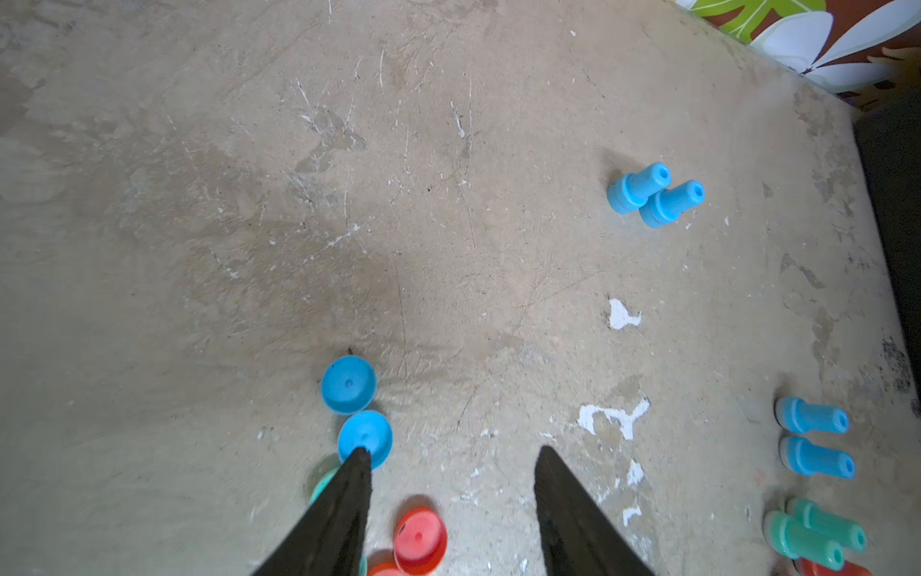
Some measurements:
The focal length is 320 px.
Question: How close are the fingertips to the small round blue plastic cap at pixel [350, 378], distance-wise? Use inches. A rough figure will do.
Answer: ~3 inches

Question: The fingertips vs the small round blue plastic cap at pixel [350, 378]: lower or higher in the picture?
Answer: lower

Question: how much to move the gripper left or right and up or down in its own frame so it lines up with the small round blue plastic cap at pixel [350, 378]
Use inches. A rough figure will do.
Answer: left: 2 inches, down: 1 inch

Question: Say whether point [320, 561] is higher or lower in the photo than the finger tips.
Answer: lower

